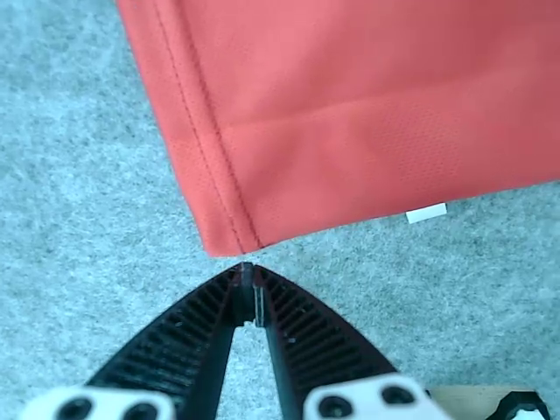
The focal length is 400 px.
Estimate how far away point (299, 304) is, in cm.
10.7
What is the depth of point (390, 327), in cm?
17.3
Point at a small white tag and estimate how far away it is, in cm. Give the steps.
Position in the image: (426, 213)
Endpoints: (407, 218), (447, 208)
Size in the image = sqrt((447 - 407)^2 + (218 - 208)^2) = 41 px
True size: about 1.5 cm
Depth = focal length * true size / size in the image = 400 * 1.5 / 41 = 14.6 cm
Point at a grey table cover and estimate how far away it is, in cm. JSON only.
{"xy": [80, 220], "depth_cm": 14.9}
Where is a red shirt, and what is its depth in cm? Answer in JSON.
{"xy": [350, 115], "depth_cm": 13.2}
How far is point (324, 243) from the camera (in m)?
0.154
